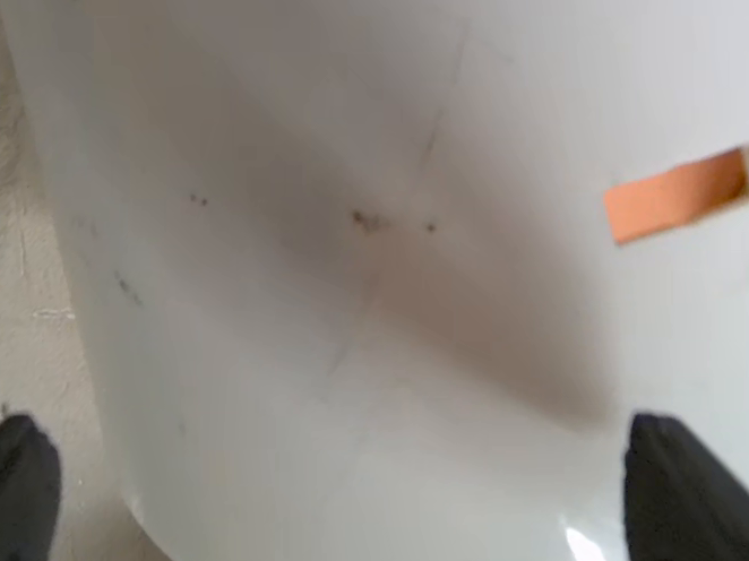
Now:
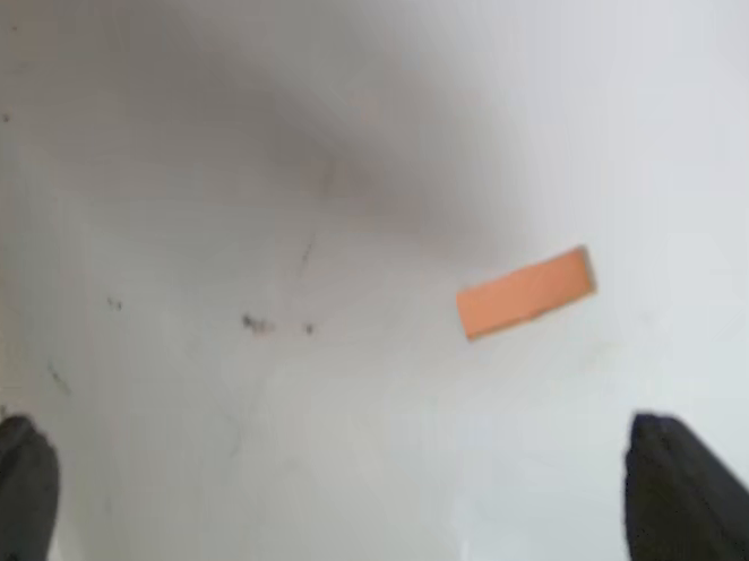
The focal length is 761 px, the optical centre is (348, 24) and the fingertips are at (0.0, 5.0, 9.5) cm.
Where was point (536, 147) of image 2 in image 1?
[691, 33]
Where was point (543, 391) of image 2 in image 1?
[697, 308]
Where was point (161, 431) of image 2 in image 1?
[249, 344]
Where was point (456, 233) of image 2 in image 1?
[603, 123]
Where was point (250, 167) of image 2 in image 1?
[363, 47]
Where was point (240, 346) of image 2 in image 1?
[347, 245]
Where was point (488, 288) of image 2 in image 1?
[640, 187]
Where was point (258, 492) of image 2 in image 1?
[360, 413]
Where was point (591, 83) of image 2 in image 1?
out of view
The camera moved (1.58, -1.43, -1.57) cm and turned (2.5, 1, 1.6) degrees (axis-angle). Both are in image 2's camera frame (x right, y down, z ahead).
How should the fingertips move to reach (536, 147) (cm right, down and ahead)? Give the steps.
In image 1: (691, 33)
Lens distortion: small
Without the rotation = (691, 33) rotated by (-2.5, -1, -1.6) degrees = (676, 57)
Parallax in x = 676 - 536 = 140 px
Pixels from centre = 676 - 348 = 328 px
Depth = (focal length × move right - pixels from centre × move ahead) / parallax = (761 × 1.58 - 328 × (-1.57)) / 140 = (1202.38 - (-514.96)) / 140 = 1717.34 / 140 = 12.3 cm
Right of the camera = (x - centre x) × depth / focal length = (536 - 348) × 12.3 / 761 = 3.0 cm
Down from the camera = (y - centre y) × depth / focal length = (147 - 24) × 12.3 / 761 = 2.0 cm
Offset = (right, down, depth) - fingertips = (3.0, 2.0, 12.3) - (0.0, 5.0, 9.5) = (3.0, -3.0, 2.8) cm
Between the fingers? no
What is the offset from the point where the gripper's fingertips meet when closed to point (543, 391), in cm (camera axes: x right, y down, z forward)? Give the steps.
In image 1: (697, 308)
Lens distortion: small
Without the rotation = (697, 308) rotated by (-2.5, -1, -1.6) degrees = (695, 334)
Parallax in x = 695 - 543 = 152 px
Pixels from centre = 695 - 348 = 347 px
Depth = (focal length × move right - pixels from centre × move ahead) / parallax = (761 × 1.58 - 347 × (-1.57)) / 152 = (1202.38 - (-544.79)) / 152 = 1747.17 / 152 = 11.5 cm
Right of the camera ≈ 2.9 cm
Down from the camera ≈ 5.2 cm
Offset = (right, down, depth) - fingertips = (2.9, 5.2, 11.5) - (0.0, 5.0, 9.5) = (2.9, 0.2, 2.0) cm
Between the fingers? no
